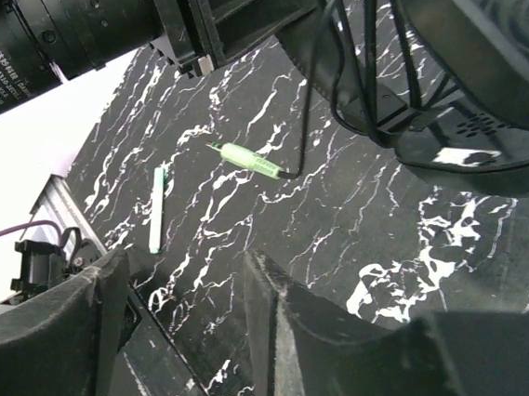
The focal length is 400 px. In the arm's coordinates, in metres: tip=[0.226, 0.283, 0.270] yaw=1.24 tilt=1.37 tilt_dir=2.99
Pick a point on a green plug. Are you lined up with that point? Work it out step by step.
Green plug: pixel (235, 154)
Spot straight below the gripper: (399, 328)
Error right in the picture ~ -0.143 m
Error up in the picture ~ 0.218 m
Picture right, in the arm's axes = (cos(yaw), sin(yaw)) = (cos(1.24), sin(1.24)) = (0.325, 0.946)
Picture up, in the arm's axes = (-sin(yaw), cos(yaw)) = (-0.946, 0.325)
Move = error right * picture right + error up * picture up = -0.143 * (0.325, 0.946) + 0.218 * (-0.946, 0.325) = (-0.253, -0.064) m
Target = tip + move = (0.226, 0.283) + (-0.253, -0.064) = (-0.027, 0.219) m
Length of the move = sqrt((-0.253)**2 + (-0.064)**2) = 0.261 m
Lined up (within 0.02 m)? 0.261 >= 0.02, so no
